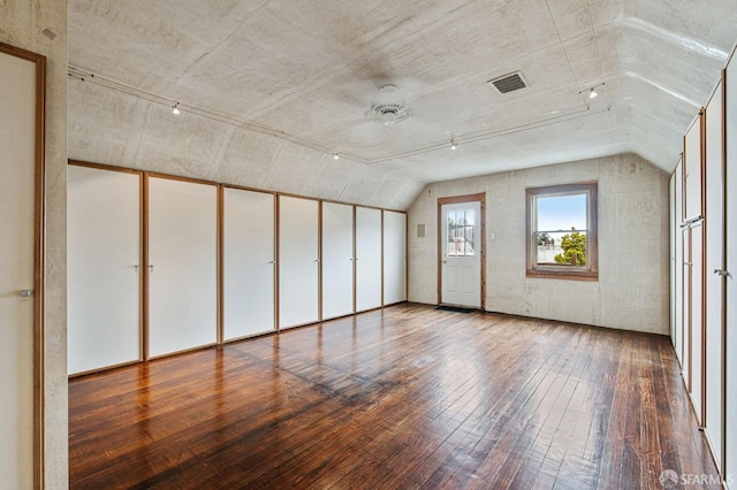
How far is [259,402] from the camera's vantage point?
2.76 metres

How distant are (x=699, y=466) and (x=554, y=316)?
398 centimetres

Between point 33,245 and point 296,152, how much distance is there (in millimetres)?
3543

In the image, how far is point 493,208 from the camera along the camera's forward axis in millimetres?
6316

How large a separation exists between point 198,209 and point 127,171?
0.84 m

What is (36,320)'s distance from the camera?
131cm

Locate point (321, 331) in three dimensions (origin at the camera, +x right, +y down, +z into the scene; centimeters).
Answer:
(-72, 134, 513)

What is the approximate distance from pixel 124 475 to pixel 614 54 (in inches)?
161

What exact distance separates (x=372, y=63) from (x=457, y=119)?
1.48 metres

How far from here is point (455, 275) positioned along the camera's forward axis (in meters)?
6.89

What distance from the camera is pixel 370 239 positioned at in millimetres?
6766

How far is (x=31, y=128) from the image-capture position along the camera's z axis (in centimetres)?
130

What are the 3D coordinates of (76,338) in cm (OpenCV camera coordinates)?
(-290, 93, 330)

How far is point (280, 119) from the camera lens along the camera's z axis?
356 centimetres

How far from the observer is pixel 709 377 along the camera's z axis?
2.09 metres

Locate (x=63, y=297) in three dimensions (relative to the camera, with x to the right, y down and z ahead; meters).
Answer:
(-1.27, 0.22, 1.39)

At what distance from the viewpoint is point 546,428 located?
235cm

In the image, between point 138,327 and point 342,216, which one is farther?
point 342,216

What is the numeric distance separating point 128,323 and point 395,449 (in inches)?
127

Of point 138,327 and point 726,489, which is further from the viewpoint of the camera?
point 138,327

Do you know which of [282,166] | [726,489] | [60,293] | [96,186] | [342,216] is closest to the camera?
[60,293]

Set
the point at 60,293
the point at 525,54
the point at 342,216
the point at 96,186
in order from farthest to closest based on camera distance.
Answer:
the point at 342,216, the point at 96,186, the point at 525,54, the point at 60,293

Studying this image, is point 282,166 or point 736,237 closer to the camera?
point 736,237
